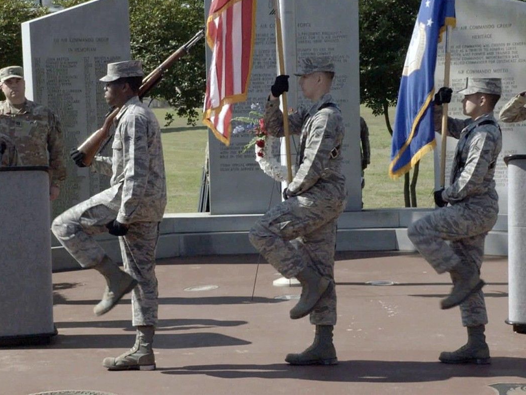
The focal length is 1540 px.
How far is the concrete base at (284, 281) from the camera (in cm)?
1598.2
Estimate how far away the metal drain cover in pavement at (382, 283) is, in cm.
1598.2
